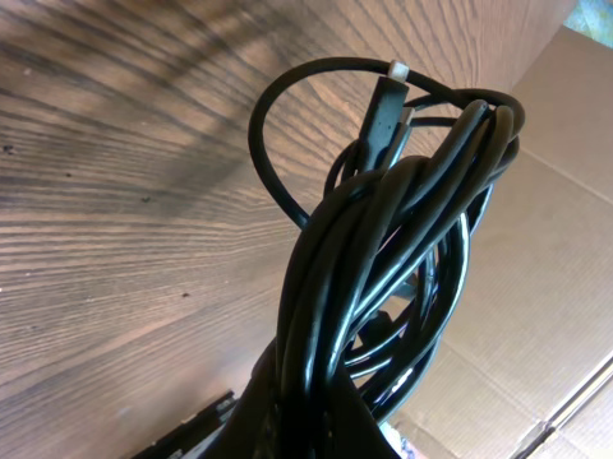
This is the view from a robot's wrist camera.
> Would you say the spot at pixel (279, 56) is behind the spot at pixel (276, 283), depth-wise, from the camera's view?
no
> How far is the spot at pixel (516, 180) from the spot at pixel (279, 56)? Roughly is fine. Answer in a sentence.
It's about 727 millimetres.
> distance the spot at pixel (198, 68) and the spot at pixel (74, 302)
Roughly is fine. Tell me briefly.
About 108 millimetres, straight-line.
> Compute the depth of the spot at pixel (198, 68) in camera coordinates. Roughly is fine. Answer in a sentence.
I'd estimate 142 millimetres.
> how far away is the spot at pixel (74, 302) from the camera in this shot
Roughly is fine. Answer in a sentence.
It's about 171 millimetres away.
